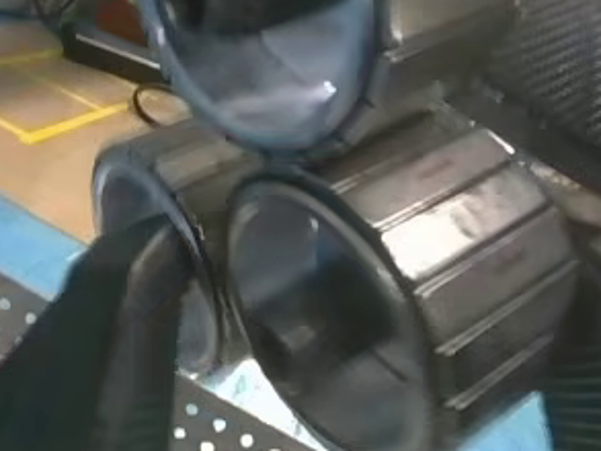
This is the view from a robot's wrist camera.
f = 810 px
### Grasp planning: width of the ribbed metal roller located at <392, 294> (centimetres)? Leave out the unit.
4

